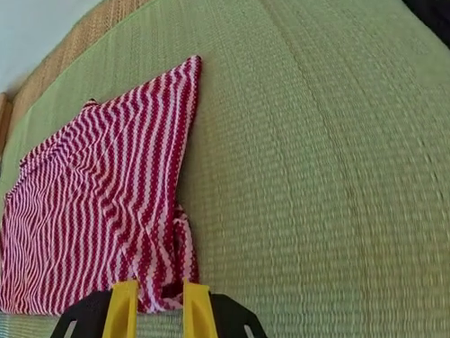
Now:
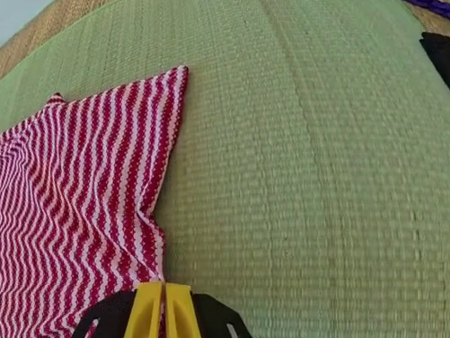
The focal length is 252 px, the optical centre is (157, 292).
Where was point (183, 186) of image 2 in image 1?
[207, 162]
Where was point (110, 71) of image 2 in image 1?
[134, 75]
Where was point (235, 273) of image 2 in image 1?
[260, 233]
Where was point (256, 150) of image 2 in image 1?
[270, 121]
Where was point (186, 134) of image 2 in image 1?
[207, 117]
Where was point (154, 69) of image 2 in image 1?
[172, 64]
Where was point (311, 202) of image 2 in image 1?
[325, 159]
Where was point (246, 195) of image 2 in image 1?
[264, 161]
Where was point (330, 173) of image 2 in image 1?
[341, 131]
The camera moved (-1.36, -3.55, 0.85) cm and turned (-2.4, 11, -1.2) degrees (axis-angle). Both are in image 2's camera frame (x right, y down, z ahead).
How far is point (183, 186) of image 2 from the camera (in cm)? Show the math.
In image 1: (207, 162)
Lens distortion: too large to triangulate
Depth by eye ≈ 19.2 cm
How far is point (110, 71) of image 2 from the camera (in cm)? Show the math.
In image 1: (134, 75)
Lens distortion: too large to triangulate
Depth by eye ≈ 23.9 cm
